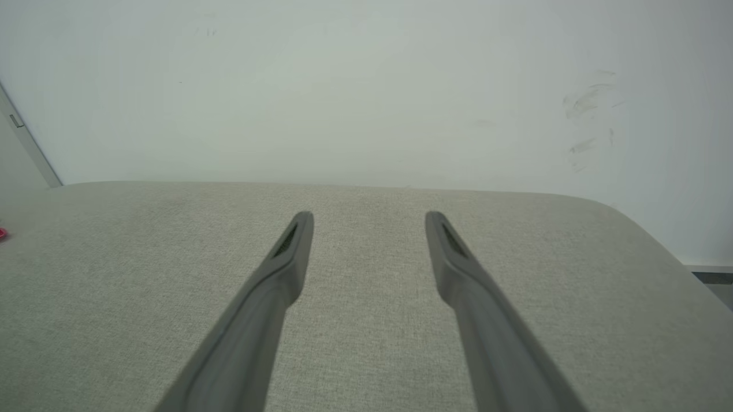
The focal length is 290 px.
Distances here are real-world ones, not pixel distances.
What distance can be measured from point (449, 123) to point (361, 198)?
286 mm

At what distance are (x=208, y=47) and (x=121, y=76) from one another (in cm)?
24.8

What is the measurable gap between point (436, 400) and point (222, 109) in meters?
0.683

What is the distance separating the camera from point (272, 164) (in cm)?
69.2

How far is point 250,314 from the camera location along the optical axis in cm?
6.9

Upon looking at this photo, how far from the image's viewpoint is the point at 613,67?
505 millimetres

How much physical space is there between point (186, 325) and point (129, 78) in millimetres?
670

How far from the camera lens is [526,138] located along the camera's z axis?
59.1 centimetres

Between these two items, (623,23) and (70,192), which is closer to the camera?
(623,23)

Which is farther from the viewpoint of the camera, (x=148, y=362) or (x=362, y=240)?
(x=362, y=240)

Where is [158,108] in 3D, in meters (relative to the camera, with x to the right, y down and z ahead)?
(-0.495, -0.234, 0.651)

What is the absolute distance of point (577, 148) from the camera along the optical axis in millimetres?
588

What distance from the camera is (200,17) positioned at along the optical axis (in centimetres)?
54.2

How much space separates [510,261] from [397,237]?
0.430ft

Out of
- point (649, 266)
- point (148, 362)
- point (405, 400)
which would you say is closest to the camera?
point (405, 400)

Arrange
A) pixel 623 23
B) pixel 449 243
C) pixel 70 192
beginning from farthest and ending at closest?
pixel 70 192 → pixel 623 23 → pixel 449 243

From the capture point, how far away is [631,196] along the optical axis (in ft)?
2.053

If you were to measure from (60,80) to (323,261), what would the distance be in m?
0.868

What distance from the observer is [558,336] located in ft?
0.780

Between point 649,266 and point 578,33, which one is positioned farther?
point 578,33

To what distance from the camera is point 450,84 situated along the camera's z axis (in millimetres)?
556

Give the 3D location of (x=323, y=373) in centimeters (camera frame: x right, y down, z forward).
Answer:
(-3.4, 13.0, 21.7)

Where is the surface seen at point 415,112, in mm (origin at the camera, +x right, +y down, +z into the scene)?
(103, -197, 591)
